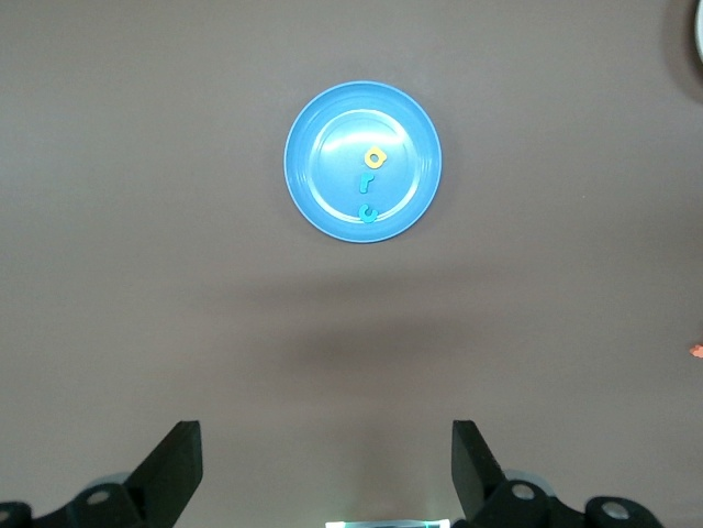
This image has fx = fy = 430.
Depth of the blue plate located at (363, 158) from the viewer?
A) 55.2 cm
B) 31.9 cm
A
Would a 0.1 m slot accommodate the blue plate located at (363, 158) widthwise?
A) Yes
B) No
B
